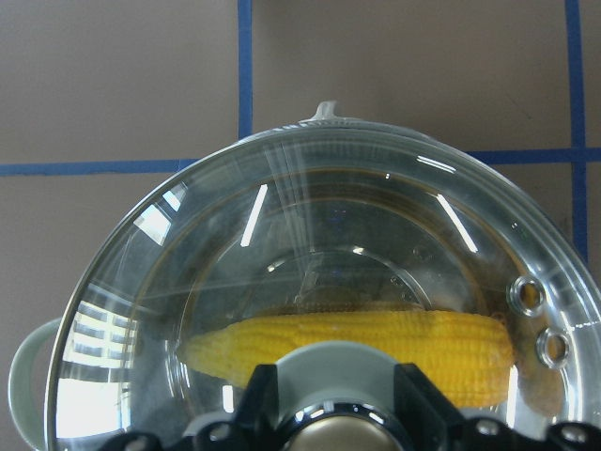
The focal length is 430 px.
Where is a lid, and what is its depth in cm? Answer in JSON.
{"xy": [329, 227], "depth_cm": 25.9}
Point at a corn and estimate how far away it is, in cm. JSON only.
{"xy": [462, 349], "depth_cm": 21.7}
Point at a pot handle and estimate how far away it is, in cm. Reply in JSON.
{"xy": [25, 415], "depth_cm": 21.0}
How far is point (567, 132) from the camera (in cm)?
31.0
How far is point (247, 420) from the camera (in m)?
0.113
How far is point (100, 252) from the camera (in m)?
0.200
